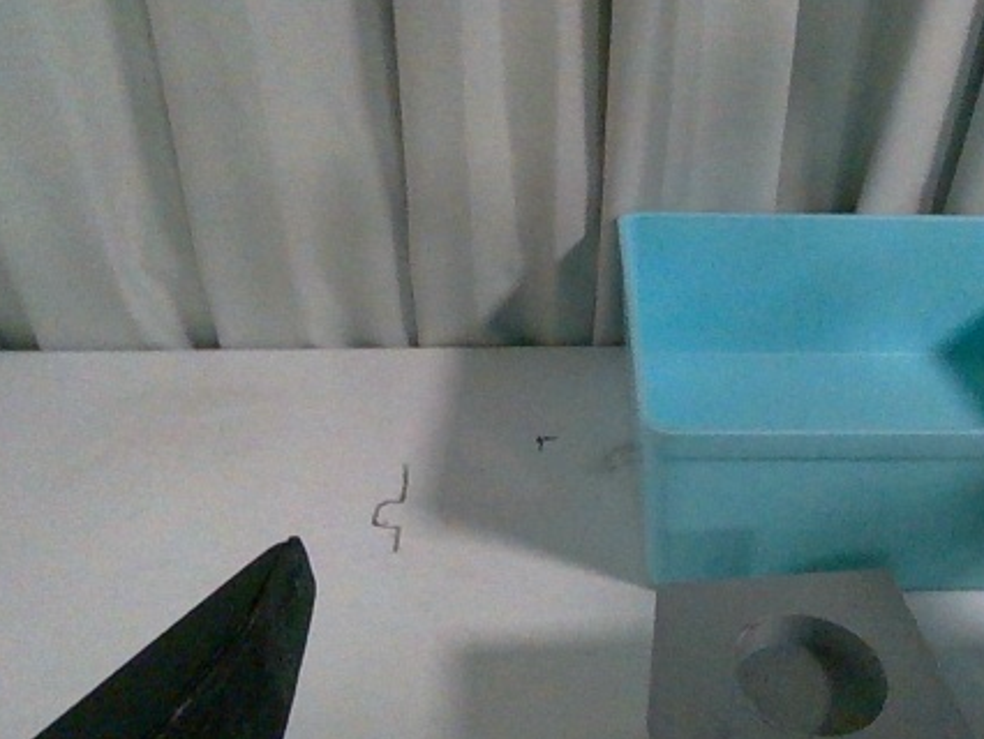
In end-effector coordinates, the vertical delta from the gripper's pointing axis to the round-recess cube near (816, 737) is 17 centimeters down.
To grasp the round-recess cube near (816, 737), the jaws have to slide right.
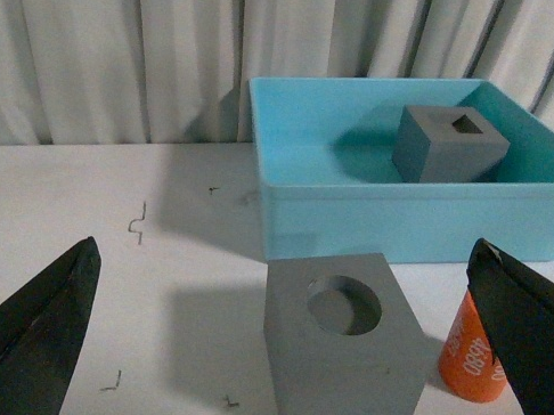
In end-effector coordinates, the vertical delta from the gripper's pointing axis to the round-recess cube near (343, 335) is 18 centimeters down.
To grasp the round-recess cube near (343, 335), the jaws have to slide right.
